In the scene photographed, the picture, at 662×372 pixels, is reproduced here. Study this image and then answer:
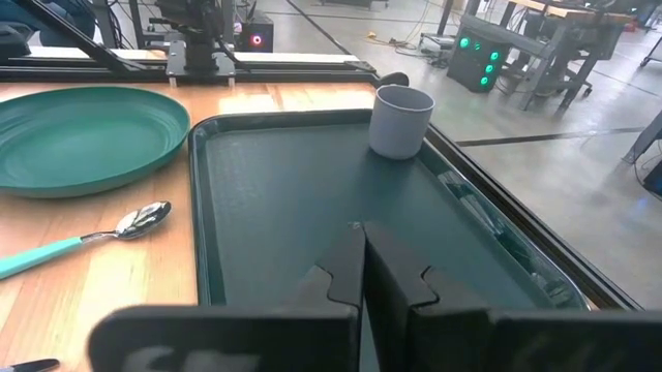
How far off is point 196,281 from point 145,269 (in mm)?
50

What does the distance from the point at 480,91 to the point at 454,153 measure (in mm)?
3298

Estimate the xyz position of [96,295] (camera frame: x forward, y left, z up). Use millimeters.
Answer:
(281, 202, -95)

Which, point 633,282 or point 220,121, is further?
point 633,282

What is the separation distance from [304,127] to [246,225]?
0.790 ft

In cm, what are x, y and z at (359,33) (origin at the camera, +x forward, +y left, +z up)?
(438.8, -37.2, 201.6)

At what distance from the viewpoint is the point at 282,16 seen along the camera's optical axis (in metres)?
4.411

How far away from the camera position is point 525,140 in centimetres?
267.2

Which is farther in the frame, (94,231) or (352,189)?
(352,189)

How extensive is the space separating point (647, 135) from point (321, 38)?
3.151 metres

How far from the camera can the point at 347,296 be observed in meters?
0.062

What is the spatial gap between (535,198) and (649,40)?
440.6cm

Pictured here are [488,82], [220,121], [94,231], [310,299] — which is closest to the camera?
[310,299]

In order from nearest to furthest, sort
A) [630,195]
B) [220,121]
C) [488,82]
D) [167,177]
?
[167,177]
[220,121]
[630,195]
[488,82]

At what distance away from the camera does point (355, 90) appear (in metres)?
0.724

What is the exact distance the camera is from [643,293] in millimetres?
1567

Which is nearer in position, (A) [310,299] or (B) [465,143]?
(A) [310,299]

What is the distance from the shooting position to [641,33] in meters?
4.541

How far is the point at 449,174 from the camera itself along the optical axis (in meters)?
0.476

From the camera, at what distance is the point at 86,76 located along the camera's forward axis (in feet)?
1.966

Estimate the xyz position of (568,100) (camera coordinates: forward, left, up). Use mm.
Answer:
(3363, -2435, 865)

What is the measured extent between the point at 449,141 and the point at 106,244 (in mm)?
493

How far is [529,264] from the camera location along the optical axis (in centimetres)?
36.8
